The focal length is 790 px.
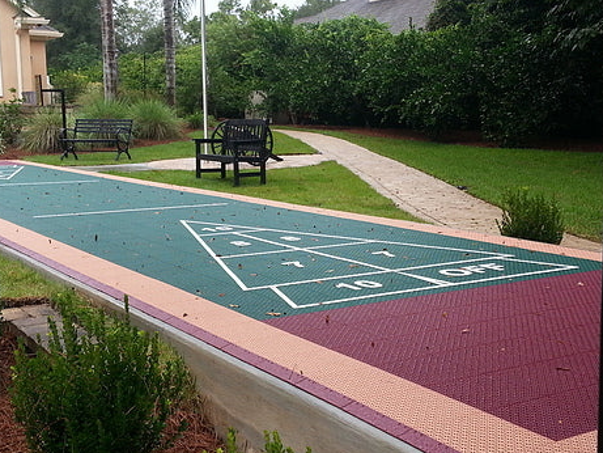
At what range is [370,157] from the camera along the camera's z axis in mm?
17092

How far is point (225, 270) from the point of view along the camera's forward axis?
544 cm

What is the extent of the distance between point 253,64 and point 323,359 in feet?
87.0

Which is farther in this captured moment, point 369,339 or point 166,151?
point 166,151

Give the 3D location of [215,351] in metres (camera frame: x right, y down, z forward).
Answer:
(-0.37, 0.54, 3.42)

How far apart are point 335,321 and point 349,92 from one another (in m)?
22.6

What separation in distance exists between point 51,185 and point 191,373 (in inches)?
368

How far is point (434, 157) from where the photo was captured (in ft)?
55.9

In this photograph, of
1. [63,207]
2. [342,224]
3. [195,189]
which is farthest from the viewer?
[195,189]

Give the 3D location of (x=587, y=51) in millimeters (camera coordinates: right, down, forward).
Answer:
(6451, -3928, 17951)

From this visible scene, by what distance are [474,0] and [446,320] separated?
67.9 ft

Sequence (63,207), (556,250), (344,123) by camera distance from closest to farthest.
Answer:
(556,250)
(63,207)
(344,123)

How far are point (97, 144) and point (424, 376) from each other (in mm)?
18054

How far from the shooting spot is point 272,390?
9.71ft

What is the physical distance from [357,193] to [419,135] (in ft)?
41.0

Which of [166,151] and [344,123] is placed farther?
[344,123]

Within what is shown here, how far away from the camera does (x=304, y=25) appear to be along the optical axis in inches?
1209

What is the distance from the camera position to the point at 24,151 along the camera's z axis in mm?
20193

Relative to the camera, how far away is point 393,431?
2460mm

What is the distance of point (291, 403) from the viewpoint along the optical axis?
2.85 m

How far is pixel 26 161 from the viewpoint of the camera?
17.5 metres

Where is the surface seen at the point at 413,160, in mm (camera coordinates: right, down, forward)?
(2340, -1371, 16515)

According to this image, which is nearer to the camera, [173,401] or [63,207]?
[173,401]
